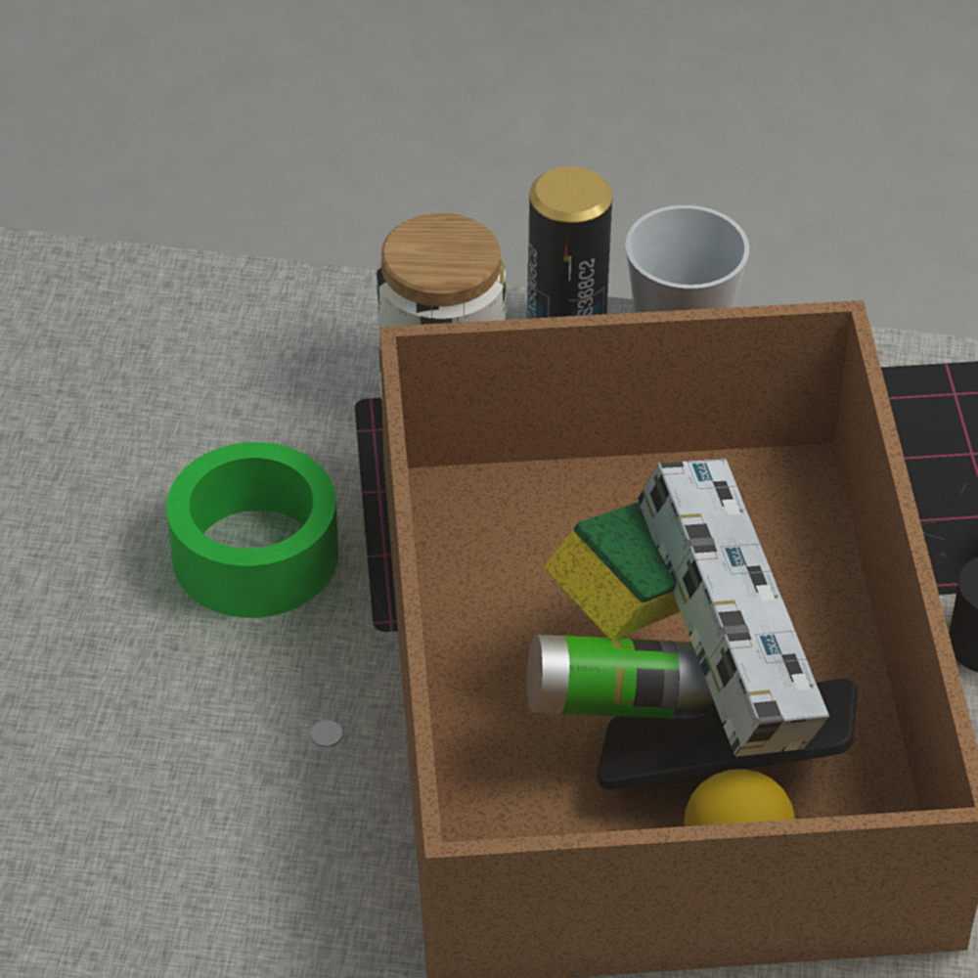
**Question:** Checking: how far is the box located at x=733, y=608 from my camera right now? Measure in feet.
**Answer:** 5.3 ft from the camera.

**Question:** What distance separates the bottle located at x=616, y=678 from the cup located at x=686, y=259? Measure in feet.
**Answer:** approx 1.3 ft

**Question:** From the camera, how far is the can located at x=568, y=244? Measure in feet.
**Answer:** Somewhere near 6.0 ft.

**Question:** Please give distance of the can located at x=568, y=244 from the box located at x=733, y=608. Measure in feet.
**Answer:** Somewhere around 1.1 ft.

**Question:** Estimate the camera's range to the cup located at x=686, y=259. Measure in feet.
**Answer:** I'd say 6.3 ft.

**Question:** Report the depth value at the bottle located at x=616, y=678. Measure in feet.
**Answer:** It's 5.3 ft away.

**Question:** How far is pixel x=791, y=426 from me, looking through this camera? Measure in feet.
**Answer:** 6.1 ft.

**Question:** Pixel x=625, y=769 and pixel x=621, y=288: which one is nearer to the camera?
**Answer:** It looks like pixel x=625, y=769 is nearer.

